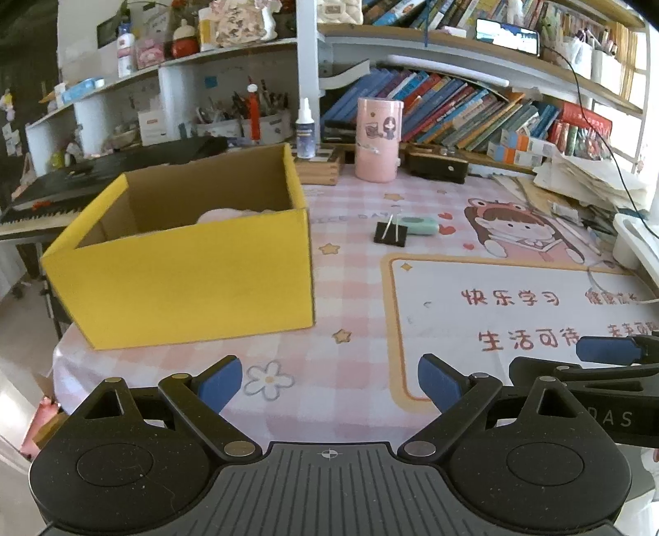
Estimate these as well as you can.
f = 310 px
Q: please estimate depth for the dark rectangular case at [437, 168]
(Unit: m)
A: approximately 0.57 m
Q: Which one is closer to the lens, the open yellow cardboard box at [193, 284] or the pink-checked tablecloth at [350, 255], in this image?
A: the open yellow cardboard box
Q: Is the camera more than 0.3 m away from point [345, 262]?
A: yes
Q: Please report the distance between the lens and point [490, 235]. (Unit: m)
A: approximately 0.41 m
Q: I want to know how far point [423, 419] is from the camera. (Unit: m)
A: approximately 0.21 m
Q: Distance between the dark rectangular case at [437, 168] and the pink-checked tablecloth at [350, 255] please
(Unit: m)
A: approximately 0.34 m
